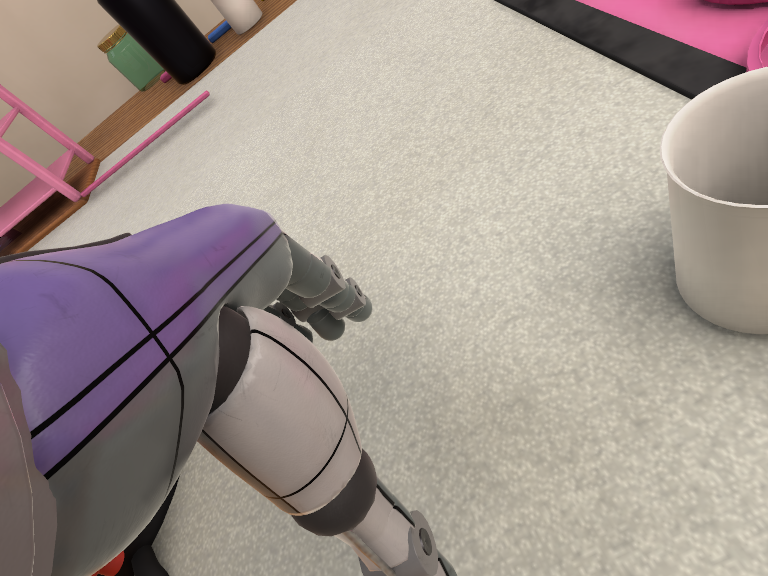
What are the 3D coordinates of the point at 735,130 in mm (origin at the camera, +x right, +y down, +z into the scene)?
(137, -61, 178)

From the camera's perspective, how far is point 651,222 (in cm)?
24.6

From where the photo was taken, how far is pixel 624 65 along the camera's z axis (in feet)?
1.045

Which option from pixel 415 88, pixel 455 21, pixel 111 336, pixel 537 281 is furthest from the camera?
pixel 455 21

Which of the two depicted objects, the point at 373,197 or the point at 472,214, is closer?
the point at 472,214

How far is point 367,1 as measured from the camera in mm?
637

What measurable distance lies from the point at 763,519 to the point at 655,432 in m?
0.043

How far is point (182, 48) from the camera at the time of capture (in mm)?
868

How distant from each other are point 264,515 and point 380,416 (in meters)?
0.091

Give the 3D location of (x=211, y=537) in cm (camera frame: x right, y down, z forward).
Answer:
(-10.6, 15.4, 28.2)

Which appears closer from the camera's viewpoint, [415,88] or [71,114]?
[415,88]

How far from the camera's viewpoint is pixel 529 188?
0.303m

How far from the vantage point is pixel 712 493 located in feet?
0.572

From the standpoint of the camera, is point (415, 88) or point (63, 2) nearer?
point (415, 88)

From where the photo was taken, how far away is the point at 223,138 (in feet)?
2.082

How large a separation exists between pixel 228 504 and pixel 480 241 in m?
0.233

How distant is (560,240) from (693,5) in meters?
0.206

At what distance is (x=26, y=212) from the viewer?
78.8cm

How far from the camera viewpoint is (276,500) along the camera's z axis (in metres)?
0.099

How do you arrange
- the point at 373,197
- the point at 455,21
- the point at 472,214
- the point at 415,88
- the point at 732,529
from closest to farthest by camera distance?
the point at 732,529, the point at 472,214, the point at 373,197, the point at 415,88, the point at 455,21

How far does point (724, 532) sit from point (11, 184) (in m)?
1.691

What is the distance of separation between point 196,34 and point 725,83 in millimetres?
962

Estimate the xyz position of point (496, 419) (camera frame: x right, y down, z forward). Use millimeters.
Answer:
(57, 67, 232)
